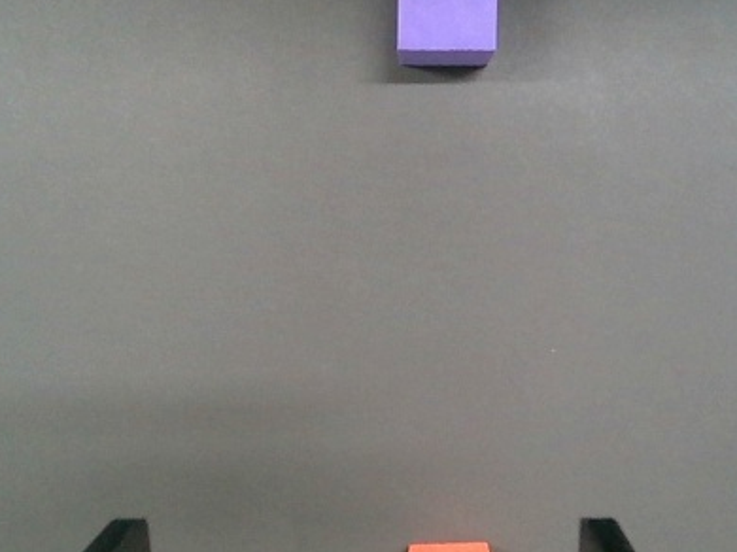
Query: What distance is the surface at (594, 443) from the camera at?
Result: The z-distance from the camera to the surface at (594, 443) is 53.4 centimeters.
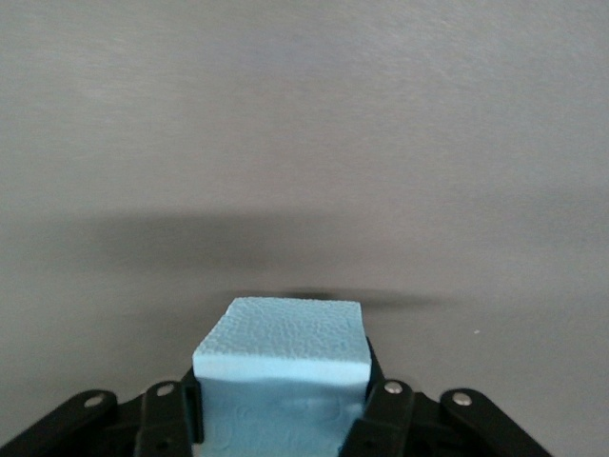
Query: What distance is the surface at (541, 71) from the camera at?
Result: The z-distance from the camera to the surface at (541, 71) is 17.6 centimeters.
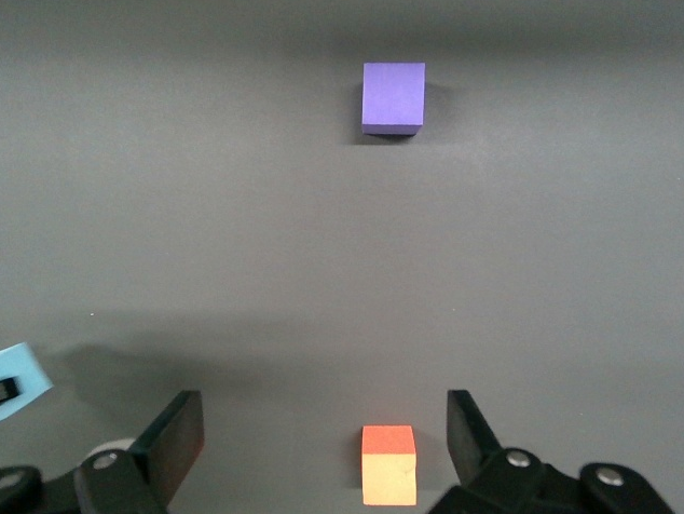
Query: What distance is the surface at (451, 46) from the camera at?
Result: The z-distance from the camera to the surface at (451, 46) is 45.9 centimeters.
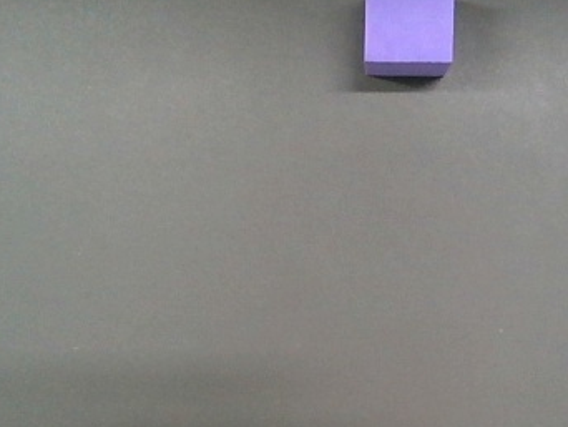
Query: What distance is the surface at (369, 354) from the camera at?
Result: The z-distance from the camera to the surface at (369, 354) is 52.2 centimeters.
